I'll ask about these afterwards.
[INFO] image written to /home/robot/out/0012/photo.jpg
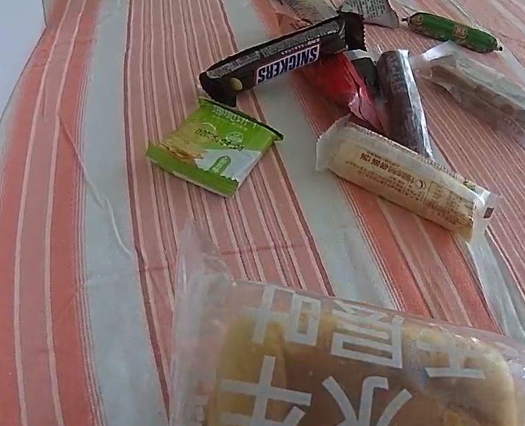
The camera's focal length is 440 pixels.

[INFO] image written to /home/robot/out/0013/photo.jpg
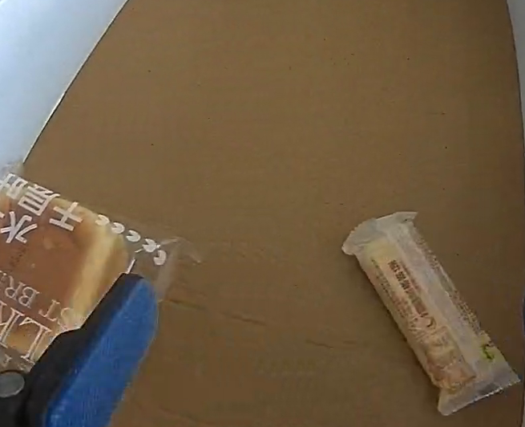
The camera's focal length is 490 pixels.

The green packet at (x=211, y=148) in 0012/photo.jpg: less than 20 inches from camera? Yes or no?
Yes.
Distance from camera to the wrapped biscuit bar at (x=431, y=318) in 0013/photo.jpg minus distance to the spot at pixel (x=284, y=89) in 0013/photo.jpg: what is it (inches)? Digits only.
-3.1
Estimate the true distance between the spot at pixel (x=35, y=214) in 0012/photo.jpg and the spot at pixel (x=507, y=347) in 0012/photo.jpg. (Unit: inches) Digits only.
8.8
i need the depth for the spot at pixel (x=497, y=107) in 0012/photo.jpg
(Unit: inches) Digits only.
11.6
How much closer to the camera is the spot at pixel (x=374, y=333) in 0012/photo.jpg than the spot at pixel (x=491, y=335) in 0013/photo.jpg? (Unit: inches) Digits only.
5.5
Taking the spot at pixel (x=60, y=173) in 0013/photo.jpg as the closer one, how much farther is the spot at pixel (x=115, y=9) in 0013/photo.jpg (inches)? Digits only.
2.2
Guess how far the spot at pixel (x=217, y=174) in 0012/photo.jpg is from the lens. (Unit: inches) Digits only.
8.7
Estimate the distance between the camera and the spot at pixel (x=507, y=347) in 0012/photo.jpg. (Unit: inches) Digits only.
3.4
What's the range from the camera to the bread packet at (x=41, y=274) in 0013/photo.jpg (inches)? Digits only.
7.6
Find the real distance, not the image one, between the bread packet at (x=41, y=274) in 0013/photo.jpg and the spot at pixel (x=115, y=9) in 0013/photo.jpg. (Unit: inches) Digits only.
8.8
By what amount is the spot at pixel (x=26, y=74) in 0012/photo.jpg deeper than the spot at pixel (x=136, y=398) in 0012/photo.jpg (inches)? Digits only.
5.3
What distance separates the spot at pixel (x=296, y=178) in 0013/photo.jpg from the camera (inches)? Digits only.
10.8
